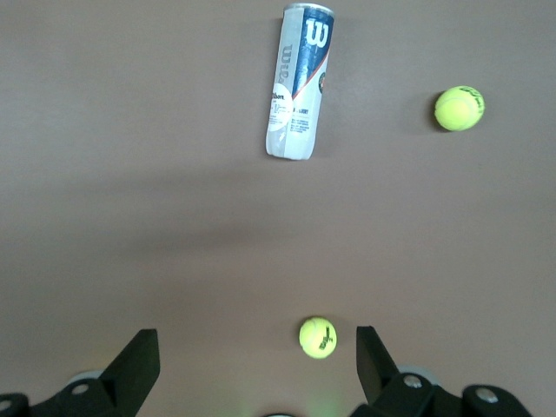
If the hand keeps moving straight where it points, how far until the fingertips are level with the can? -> around 33.4 centimetres
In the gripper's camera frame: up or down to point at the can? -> up
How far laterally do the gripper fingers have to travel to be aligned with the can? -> 4.1 centimetres to the right
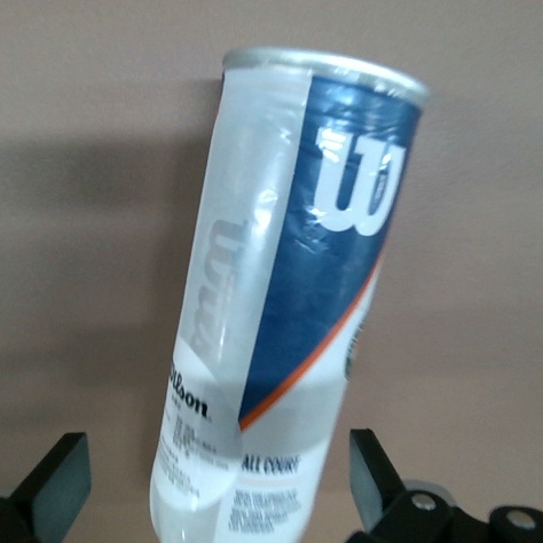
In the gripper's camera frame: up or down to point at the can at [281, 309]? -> up
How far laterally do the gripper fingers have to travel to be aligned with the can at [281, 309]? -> 2.1 centimetres to the right
